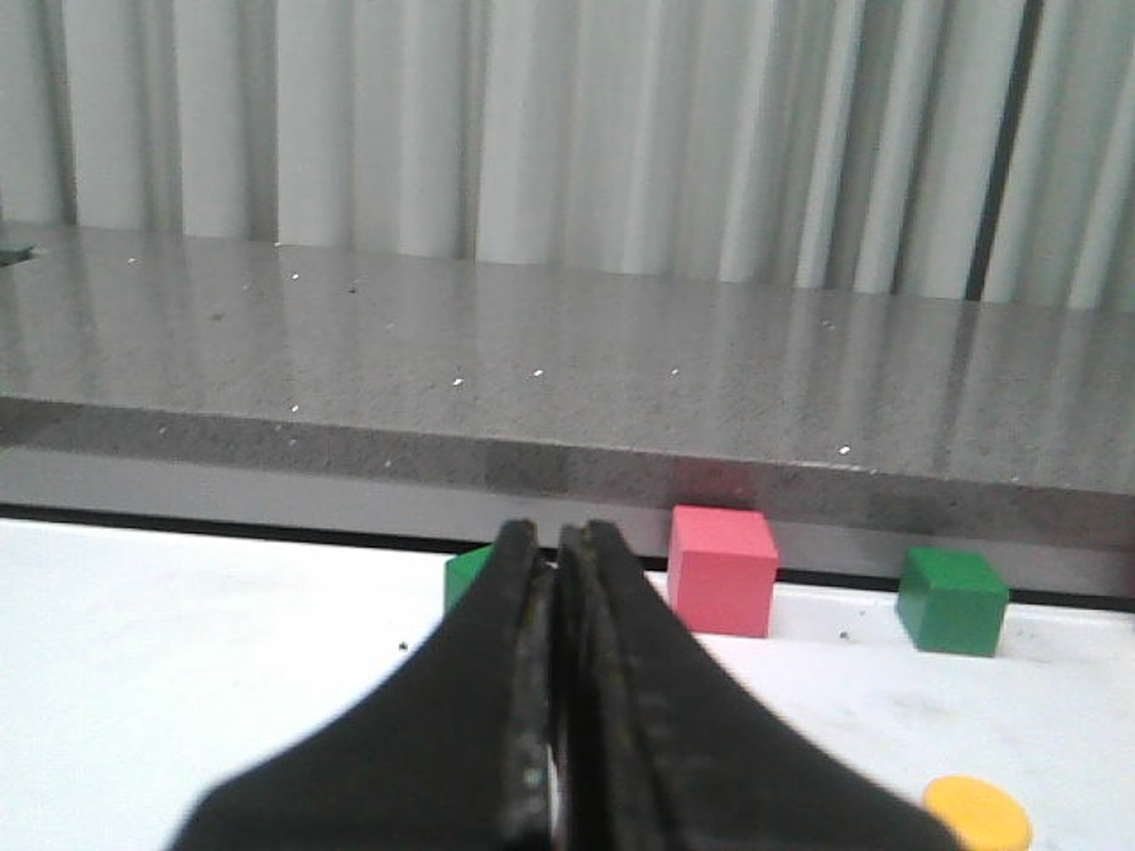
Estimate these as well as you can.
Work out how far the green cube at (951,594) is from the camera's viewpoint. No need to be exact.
21 in
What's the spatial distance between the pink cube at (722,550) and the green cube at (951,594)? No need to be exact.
6 in
